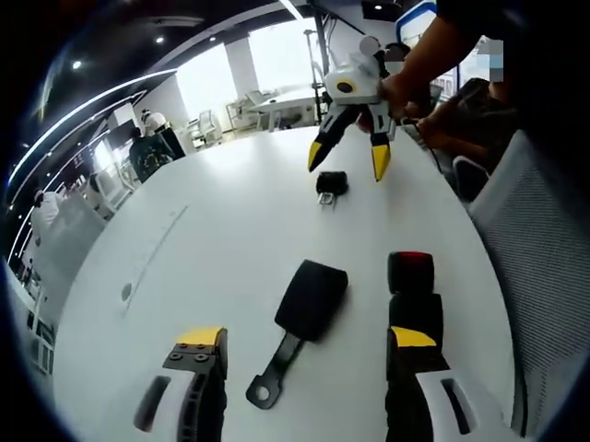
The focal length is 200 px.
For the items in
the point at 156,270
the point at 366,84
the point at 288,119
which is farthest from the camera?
the point at 288,119

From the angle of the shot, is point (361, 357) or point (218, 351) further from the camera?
point (361, 357)

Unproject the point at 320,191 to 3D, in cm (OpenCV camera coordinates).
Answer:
(2.7, -7.1, 32.0)

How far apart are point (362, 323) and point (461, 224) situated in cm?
21.4

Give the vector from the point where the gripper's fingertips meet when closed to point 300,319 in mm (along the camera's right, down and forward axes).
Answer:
(-6, 17, 46)

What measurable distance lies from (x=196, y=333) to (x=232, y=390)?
0.118 metres

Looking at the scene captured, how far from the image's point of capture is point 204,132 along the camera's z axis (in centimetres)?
271.3

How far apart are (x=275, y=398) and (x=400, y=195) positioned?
1.059ft

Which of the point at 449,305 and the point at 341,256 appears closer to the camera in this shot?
the point at 449,305

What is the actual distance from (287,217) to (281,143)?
0.348 meters

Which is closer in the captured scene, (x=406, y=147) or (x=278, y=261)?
(x=278, y=261)

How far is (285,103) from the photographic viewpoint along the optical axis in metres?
1.511

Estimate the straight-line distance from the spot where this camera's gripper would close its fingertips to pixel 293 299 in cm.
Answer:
5.8

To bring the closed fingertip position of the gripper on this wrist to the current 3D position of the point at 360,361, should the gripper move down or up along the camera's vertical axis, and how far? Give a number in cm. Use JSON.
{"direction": "down", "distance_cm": 5.9}

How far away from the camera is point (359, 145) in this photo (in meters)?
0.440

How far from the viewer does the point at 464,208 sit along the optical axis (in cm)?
24.3

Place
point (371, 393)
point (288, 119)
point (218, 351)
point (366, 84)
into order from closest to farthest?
1. point (218, 351)
2. point (371, 393)
3. point (366, 84)
4. point (288, 119)

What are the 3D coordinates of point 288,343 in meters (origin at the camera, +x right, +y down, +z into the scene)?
(-0.015, 0.106, 0.166)

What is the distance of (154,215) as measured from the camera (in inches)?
16.06

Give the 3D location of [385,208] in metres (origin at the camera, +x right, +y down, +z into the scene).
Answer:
(0.123, -0.038, 0.274)

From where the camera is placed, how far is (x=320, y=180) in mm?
316

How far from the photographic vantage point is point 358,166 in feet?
1.213

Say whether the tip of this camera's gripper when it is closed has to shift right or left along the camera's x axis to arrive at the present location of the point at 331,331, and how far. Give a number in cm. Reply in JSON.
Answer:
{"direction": "right", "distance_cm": 2.3}

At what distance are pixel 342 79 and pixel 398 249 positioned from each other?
9.48 inches

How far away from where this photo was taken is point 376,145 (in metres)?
0.233

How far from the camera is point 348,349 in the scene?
156 millimetres

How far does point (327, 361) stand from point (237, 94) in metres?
4.265
